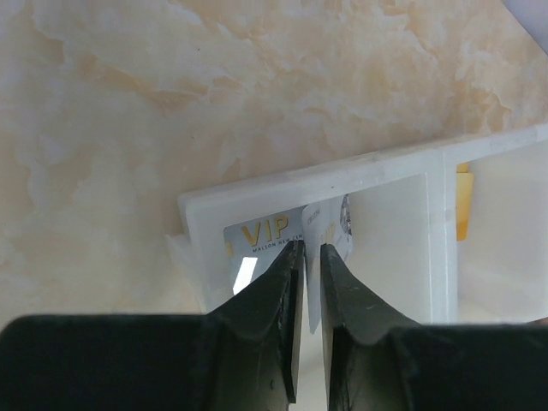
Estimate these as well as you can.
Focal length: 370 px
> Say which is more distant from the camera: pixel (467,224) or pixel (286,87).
pixel (467,224)
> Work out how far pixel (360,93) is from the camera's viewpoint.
approx. 23.9 centimetres
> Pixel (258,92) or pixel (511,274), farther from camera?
pixel (511,274)
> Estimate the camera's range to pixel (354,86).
approx. 23.7 centimetres
